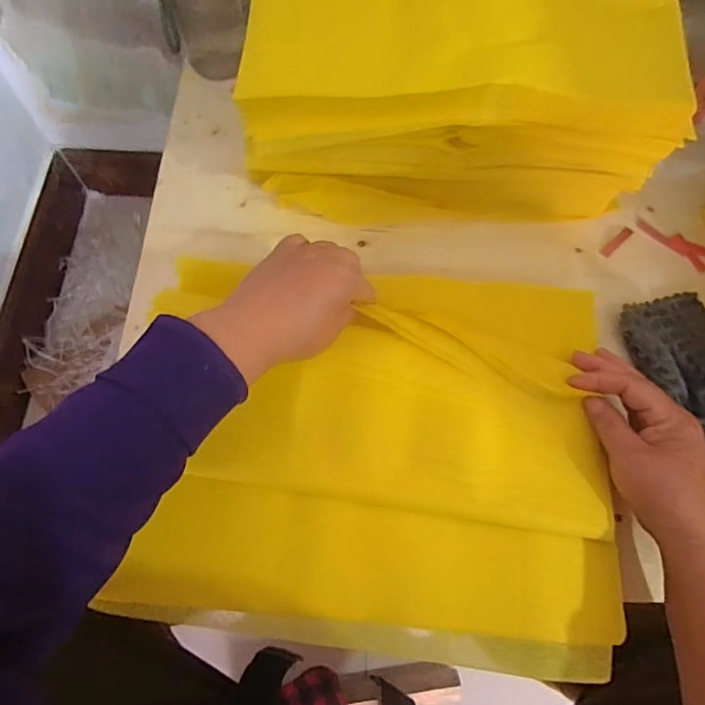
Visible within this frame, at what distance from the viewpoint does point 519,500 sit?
1.124 ft

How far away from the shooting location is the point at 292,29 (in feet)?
1.242

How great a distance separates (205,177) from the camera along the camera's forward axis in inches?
19.38

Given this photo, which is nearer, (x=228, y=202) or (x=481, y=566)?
(x=481, y=566)

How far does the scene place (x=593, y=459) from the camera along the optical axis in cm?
34.8

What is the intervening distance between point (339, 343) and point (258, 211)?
205mm

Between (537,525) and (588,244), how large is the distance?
0.950 feet

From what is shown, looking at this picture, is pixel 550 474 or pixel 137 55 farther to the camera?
pixel 137 55

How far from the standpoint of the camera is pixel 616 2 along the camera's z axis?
389 millimetres

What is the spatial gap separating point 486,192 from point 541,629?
15.11 inches

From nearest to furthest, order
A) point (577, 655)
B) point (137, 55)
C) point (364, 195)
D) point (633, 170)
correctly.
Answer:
point (577, 655) < point (633, 170) < point (364, 195) < point (137, 55)

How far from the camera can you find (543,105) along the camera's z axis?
0.350 metres

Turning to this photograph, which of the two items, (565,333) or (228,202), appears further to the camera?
(228,202)

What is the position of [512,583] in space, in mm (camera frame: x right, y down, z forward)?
(112, 161, 327)

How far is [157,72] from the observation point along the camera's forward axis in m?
0.727

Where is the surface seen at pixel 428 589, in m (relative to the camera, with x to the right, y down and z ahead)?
(0.053, 0.165, 0.326)

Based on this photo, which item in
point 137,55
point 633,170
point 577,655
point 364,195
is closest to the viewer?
point 577,655

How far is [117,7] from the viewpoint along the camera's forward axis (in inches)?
25.34

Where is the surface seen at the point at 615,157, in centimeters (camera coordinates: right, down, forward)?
(21.3, -15.8, 38.1)

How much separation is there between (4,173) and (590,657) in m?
0.978

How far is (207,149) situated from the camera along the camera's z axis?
506mm

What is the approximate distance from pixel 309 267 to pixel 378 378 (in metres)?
0.099

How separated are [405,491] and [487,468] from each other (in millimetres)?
63
